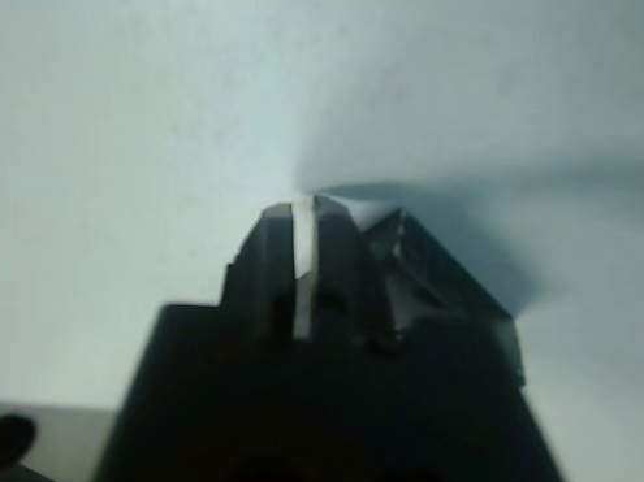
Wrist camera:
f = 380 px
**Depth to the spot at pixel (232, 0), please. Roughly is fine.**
Approximately 0.10 meters

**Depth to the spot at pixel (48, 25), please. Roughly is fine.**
Approximately 0.12 meters

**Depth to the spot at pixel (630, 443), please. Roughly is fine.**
Approximately 0.14 meters

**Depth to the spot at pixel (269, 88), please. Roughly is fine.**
Approximately 0.11 meters

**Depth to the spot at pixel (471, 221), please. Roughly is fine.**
Approximately 0.12 meters

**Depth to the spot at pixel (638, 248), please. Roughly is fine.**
Approximately 0.11 meters

